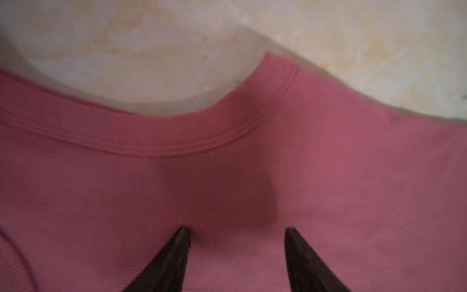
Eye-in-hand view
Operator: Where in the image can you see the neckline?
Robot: (202, 149)
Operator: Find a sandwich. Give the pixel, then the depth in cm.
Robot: I don't see any sandwich in this image.
